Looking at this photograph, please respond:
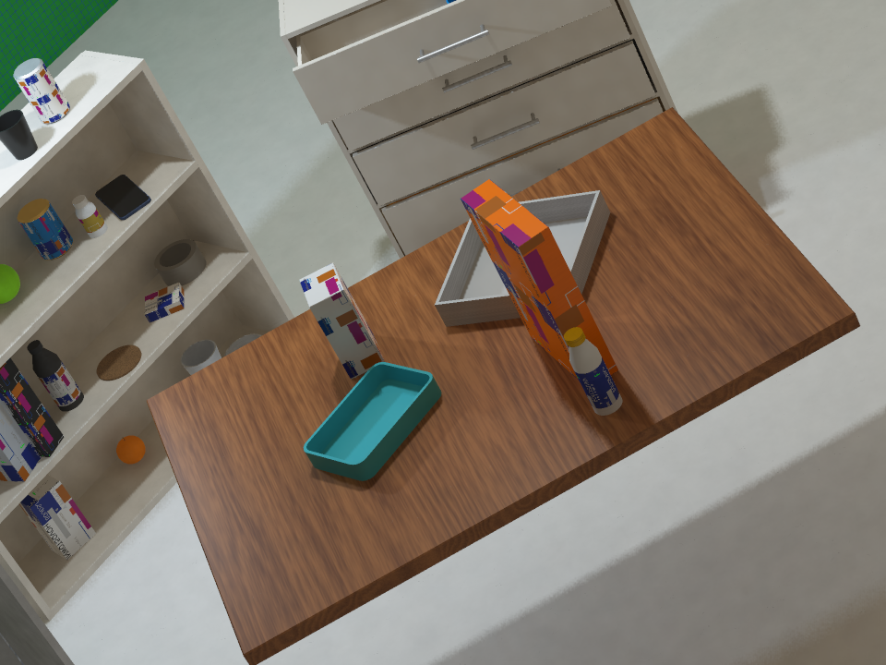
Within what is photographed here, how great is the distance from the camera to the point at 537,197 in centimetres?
426.6

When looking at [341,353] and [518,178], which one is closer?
[341,353]

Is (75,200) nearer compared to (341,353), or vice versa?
(341,353)

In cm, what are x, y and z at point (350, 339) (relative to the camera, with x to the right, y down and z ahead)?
(-15.2, 1.1, 404.5)

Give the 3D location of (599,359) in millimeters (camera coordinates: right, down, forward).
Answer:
(235, 41, 3706)

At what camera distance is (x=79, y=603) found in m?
5.085

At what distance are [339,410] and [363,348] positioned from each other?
131 mm

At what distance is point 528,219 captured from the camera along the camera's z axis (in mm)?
3690

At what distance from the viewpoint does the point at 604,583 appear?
177.39 inches

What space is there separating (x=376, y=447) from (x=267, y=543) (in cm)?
22.6

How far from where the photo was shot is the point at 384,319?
13.710 ft

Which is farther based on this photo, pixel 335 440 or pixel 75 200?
pixel 75 200

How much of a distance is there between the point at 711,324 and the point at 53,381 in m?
1.751

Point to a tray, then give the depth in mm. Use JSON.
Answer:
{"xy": [372, 420], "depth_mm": 3977}

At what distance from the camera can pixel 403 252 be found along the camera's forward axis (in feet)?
17.259

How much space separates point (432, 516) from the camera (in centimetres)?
374.3

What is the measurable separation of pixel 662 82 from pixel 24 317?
139.7 cm

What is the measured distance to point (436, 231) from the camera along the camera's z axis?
520.6 centimetres
